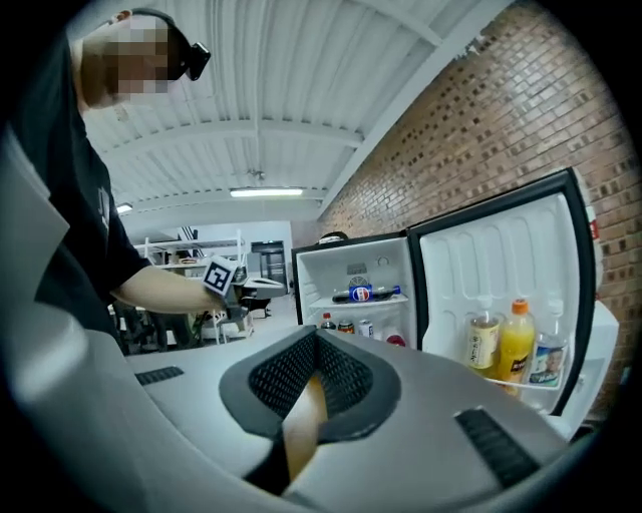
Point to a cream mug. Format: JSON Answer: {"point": null}
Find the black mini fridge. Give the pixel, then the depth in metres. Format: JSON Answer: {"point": [351, 274], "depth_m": 0.68}
